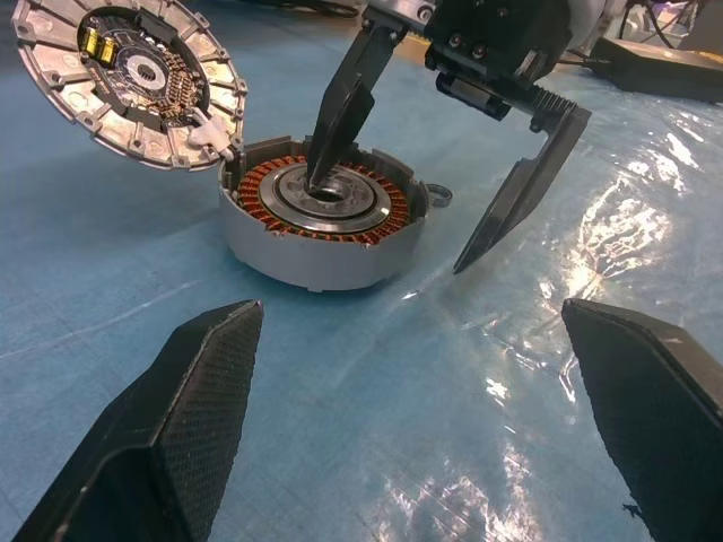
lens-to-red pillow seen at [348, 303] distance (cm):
not in frame
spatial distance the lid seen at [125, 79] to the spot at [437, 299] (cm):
15.7
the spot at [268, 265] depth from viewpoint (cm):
17.5
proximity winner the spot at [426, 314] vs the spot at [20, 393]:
spot at [20, 393]
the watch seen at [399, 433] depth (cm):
watch not found
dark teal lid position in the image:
not in frame
